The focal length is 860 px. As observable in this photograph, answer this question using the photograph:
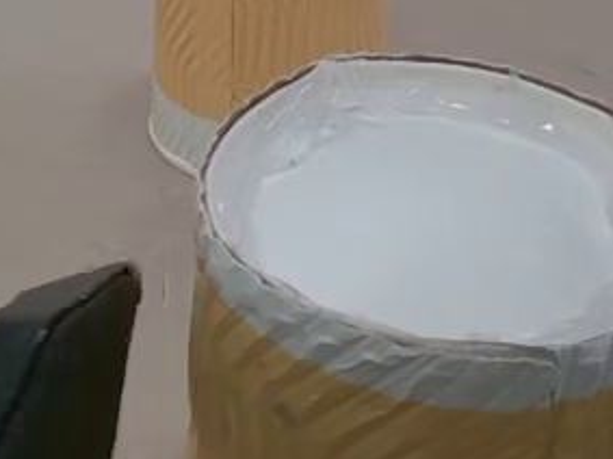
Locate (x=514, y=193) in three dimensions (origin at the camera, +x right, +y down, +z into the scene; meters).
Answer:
(0.023, -0.004, 0.094)

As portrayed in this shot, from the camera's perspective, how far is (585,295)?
0.08 m

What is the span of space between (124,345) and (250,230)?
0.104 ft

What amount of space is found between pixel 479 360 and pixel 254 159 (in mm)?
37

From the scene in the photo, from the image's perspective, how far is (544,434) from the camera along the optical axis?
0.07m

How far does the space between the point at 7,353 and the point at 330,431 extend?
30mm

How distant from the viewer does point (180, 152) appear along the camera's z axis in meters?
0.24

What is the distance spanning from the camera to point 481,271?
80mm

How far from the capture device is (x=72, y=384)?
8.4cm

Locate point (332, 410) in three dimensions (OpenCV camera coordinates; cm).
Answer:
(0.2, 1.6, 7.5)

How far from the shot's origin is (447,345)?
71 millimetres

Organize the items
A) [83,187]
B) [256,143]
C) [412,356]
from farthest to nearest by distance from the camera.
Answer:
[83,187] > [256,143] > [412,356]

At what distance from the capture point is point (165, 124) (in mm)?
237

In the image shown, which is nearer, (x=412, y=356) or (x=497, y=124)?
(x=412, y=356)

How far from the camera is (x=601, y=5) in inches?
13.48

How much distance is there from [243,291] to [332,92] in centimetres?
3.8

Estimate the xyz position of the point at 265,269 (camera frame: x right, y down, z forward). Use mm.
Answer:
(-4, 4, 78)

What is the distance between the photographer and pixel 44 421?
0.247ft

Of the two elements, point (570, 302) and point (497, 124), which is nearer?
point (570, 302)

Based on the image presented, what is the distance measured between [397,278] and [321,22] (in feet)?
0.49

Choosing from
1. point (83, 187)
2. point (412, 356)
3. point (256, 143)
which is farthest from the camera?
point (83, 187)

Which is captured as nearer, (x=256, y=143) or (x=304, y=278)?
(x=304, y=278)

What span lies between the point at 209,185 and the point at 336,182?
0.01 metres
